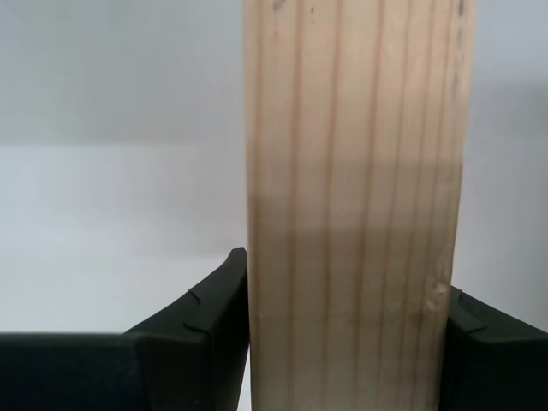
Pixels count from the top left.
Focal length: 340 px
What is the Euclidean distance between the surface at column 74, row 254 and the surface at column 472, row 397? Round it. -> 18cm
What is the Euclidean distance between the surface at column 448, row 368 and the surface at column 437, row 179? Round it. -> 4cm
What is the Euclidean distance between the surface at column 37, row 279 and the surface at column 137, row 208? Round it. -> 6cm
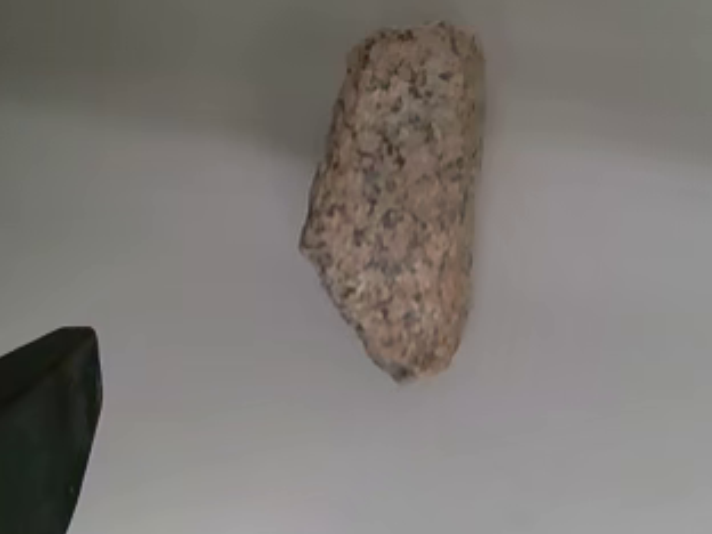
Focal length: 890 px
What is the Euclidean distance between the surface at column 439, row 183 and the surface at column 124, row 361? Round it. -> 9cm
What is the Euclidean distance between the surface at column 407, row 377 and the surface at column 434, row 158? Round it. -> 4cm
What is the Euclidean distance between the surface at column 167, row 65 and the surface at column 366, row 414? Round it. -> 9cm
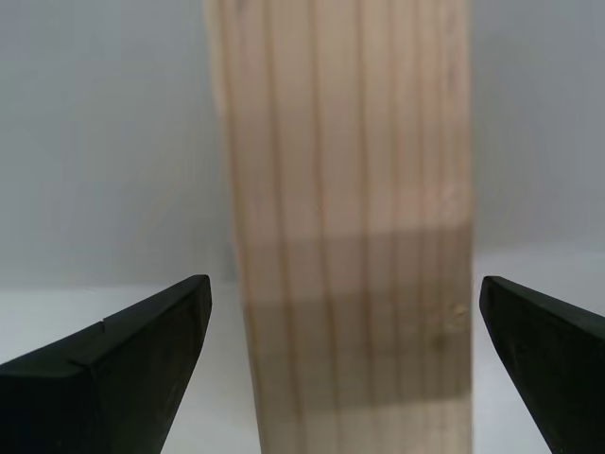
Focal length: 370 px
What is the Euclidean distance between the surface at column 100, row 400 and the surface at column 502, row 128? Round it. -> 12cm
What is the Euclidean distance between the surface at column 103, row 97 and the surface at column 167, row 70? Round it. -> 2cm
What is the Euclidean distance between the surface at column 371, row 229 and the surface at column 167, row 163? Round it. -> 7cm
